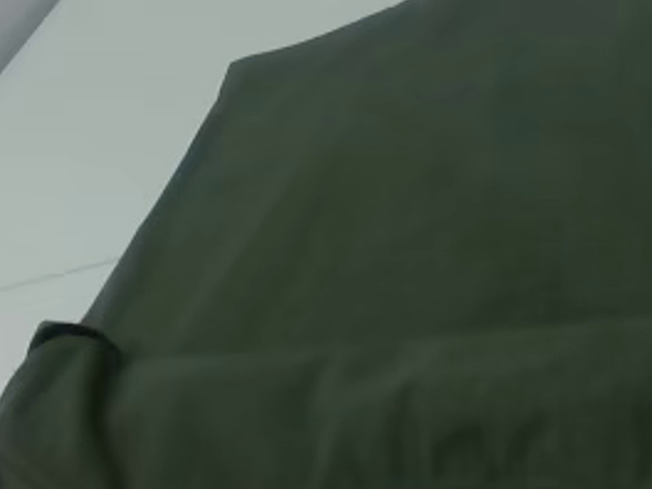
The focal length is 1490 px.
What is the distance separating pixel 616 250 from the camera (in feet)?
1.461

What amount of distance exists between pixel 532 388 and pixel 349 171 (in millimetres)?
197

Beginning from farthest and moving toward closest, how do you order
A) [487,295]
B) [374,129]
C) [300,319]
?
[374,129] → [300,319] → [487,295]

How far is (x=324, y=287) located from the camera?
1.772 ft

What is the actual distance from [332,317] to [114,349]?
0.123 m

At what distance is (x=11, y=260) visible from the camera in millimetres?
776

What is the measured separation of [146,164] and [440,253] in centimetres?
27.7

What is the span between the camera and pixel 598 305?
1.415ft

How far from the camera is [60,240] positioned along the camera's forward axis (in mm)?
749

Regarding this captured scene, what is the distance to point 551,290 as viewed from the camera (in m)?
0.452

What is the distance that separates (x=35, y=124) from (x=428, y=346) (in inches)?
20.18

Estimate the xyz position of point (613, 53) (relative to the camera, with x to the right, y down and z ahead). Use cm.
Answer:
(10.1, -6.7, 53.0)

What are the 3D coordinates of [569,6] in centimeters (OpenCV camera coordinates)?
(9.4, -9.2, 58.1)

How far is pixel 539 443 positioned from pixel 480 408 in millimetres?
32

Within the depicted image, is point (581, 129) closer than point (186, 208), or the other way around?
point (581, 129)

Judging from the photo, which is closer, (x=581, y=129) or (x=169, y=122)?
(x=581, y=129)

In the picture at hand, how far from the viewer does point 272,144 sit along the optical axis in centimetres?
66.3

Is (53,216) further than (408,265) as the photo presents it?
Yes

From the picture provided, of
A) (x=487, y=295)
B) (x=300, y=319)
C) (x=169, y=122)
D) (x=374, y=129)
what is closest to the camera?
(x=487, y=295)

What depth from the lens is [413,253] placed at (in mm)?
519

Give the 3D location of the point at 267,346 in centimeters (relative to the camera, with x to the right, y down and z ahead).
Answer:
(-2.1, 3.6, 53.4)

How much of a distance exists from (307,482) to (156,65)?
1.459 feet

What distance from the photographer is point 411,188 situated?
1.819 ft
